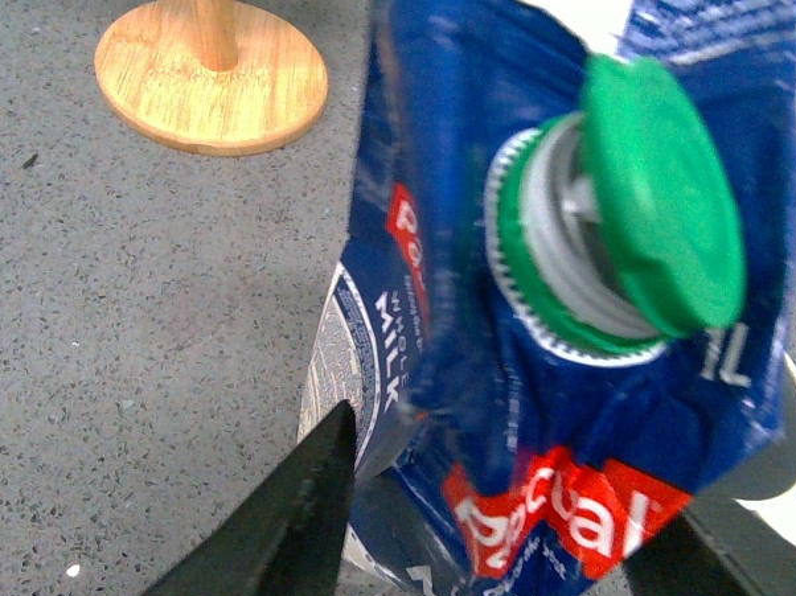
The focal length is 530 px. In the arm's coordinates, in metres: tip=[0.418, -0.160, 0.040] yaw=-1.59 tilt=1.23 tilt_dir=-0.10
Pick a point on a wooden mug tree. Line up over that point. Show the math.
Wooden mug tree: at (216, 78)
Spot straight below the gripper: (476, 421)
Error right in the image ≈ -0.116 m
Error up in the image ≈ 0.255 m
Image right, in the arm's axes = (cos(yaw), sin(yaw)) = (cos(-1.59), sin(-1.59)) = (-0.019, -1.000)
Image up, in the arm's axes = (-sin(yaw), cos(yaw)) = (1.000, -0.019)
Move = error right × image right + error up × image up = -0.116 × (-0.019, -1.000) + 0.255 × (1.000, -0.019) = (0.257, 0.111) m
New position = tip + move = (0.418, -0.160) + (0.257, 0.111) = (0.675, -0.049) m
Length of the move = √(0.257² + 0.111²) = 0.280 m
Lined up before the move (within 0.02 m)? 0.280 ≥ 0.02, so no
